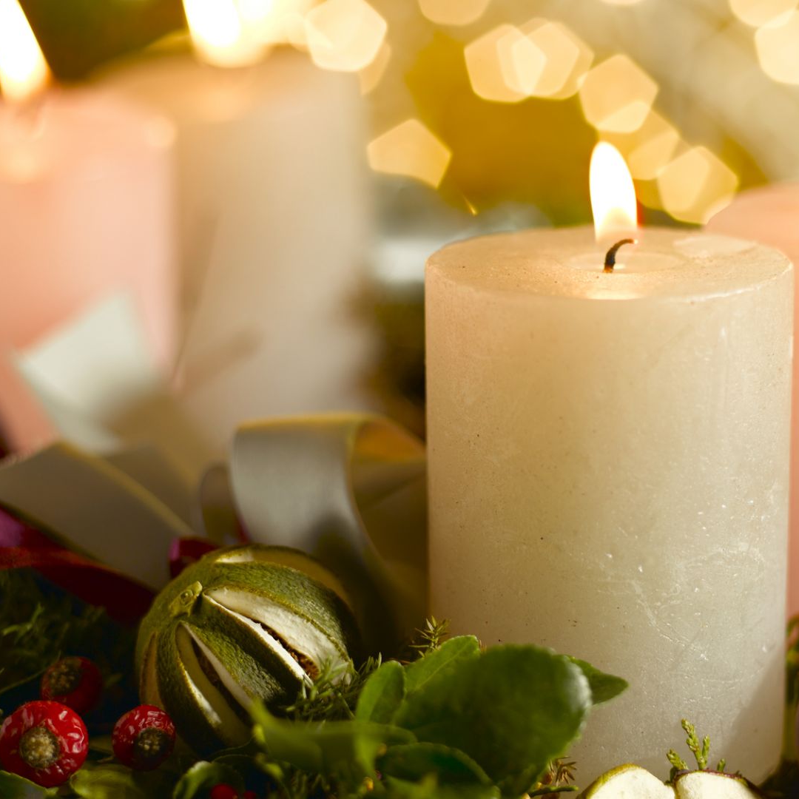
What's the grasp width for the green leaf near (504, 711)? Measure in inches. 1.0
